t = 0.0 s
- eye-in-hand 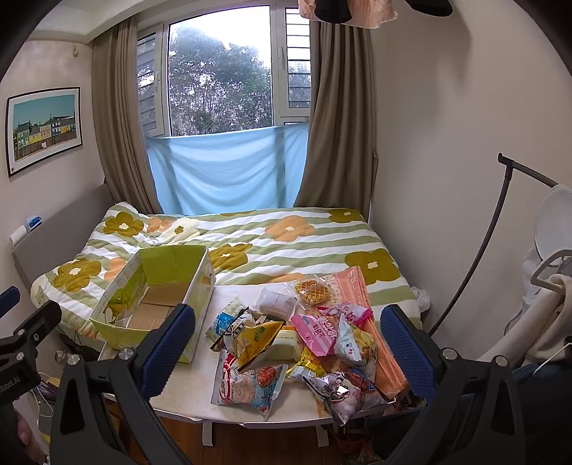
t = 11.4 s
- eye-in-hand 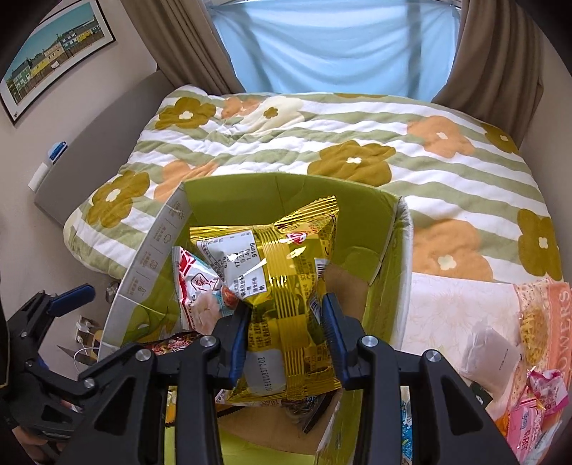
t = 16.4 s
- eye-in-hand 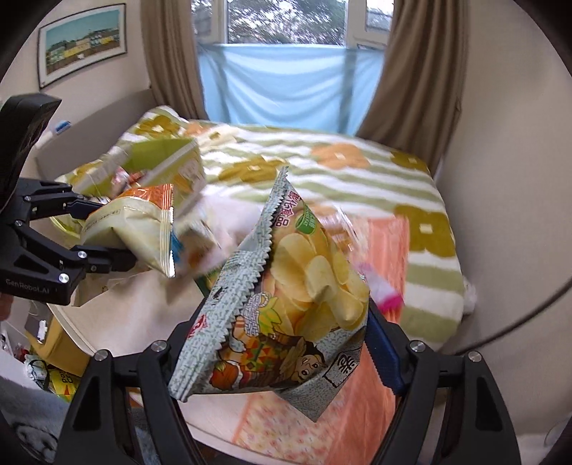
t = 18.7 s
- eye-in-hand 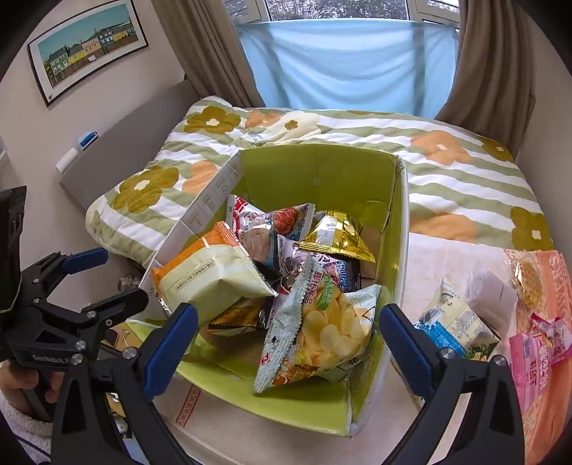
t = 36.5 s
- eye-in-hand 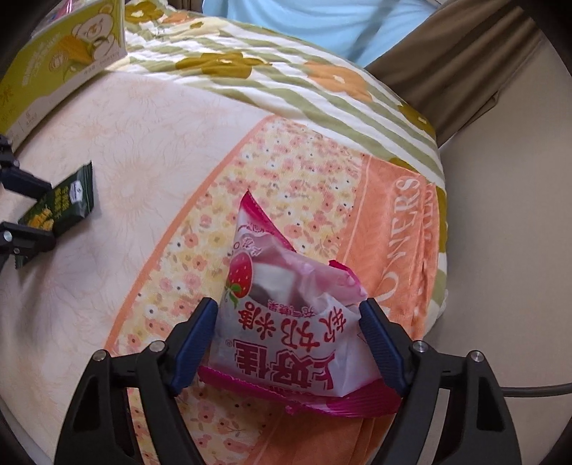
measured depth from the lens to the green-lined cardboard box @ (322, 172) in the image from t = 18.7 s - 31 centimeters
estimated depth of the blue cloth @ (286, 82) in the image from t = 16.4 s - 119 centimeters
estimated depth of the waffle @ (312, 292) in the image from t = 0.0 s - 55 centimeters
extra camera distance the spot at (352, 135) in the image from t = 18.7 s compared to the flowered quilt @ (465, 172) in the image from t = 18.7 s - 26 centimeters
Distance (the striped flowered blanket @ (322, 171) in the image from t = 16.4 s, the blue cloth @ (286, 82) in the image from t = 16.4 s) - 87 centimeters
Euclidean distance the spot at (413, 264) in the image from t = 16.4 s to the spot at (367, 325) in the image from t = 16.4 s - 55 centimeters
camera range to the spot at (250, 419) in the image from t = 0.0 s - 29 centimeters
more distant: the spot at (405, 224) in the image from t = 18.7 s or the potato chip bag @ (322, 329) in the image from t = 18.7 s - The spot at (405, 224) in the image from t = 18.7 s
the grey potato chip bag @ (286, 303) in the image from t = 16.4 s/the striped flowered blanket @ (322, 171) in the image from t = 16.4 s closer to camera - The grey potato chip bag
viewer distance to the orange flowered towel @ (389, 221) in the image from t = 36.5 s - 17 centimeters
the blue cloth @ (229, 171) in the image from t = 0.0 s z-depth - 162 centimeters
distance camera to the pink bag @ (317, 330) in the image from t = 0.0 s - 40 centimeters
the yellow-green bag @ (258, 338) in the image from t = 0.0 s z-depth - 35 centimeters
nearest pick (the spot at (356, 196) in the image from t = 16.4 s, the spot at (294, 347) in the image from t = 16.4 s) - The spot at (294, 347) in the image from t = 16.4 s
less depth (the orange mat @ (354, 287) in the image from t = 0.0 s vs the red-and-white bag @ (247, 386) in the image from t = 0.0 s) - The red-and-white bag
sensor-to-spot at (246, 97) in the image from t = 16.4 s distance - 134 centimeters
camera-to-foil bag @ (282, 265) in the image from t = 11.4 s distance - 9 centimeters
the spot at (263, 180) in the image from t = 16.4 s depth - 82 centimeters
